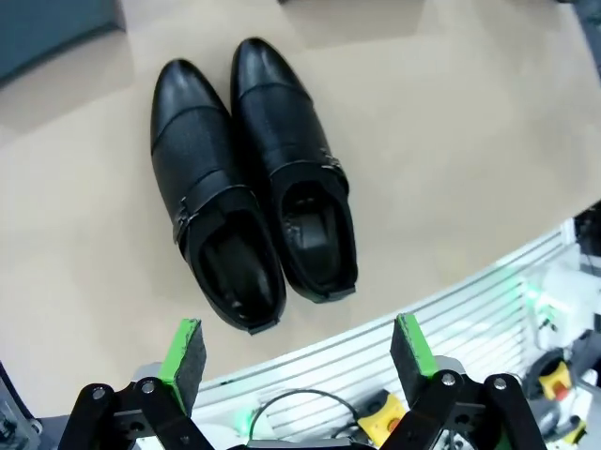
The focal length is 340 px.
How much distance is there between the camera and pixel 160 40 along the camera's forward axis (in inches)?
12.53

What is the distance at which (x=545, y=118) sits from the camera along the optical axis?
0.453 meters

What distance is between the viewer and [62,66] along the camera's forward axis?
11.52 inches

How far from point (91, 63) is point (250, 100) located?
0.201 metres

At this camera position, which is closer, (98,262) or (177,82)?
(177,82)

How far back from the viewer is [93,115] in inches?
12.19

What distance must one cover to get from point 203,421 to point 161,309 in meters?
0.269

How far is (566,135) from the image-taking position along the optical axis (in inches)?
18.52

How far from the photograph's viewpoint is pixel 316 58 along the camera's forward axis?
36.0 cm

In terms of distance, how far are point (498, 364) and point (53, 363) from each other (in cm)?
84.2

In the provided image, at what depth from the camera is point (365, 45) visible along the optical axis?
372mm

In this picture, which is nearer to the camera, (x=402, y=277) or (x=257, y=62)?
(x=257, y=62)

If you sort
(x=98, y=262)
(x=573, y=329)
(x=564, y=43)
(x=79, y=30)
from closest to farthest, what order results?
(x=79, y=30), (x=98, y=262), (x=564, y=43), (x=573, y=329)

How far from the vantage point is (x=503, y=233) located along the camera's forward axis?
441 mm

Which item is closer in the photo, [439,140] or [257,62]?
[257,62]

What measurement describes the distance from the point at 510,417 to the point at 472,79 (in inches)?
18.50

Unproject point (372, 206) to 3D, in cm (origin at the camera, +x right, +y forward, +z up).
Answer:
(8.4, 38.9, 2.7)

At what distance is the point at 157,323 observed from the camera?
1.130 ft

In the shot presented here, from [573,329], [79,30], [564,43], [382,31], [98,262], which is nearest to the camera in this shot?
[79,30]

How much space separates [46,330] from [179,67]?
1.103 ft

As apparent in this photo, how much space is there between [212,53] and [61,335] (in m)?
0.369

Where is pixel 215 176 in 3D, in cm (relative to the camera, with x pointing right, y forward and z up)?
(-6.8, 26.7, 4.3)

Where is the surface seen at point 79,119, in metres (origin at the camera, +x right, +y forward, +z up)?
(-0.243, 0.306, 0.122)
